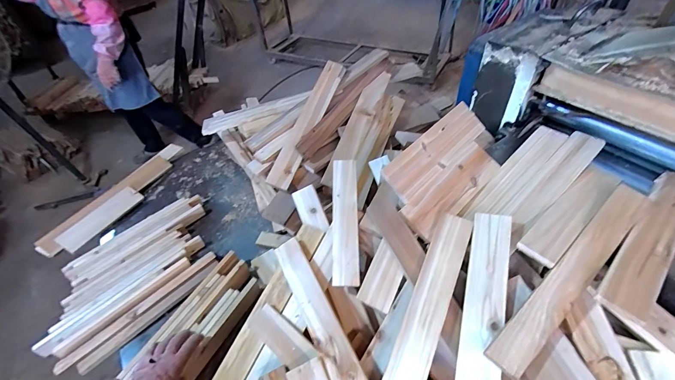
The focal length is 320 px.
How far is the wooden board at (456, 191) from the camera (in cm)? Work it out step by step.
Endpoints: (411, 228), (490, 156)
Physical size ≈ 21.1 cm
Size in the image = √((490 − 411)² + (228 − 156)²) = 107 px
Distance = focal length × physical size ÷ size in the image = 320 × 21.1 ÷ 107 = 63.1 cm
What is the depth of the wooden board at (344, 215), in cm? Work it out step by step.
Endpoints: (346, 159), (345, 286)
Physical size ≈ 24.9 cm
Size in the image = √((346 − 345)² + (286 − 159)²) = 127 px
Distance = focal length × physical size ÷ size in the image = 320 × 24.9 ÷ 127 = 62.7 cm
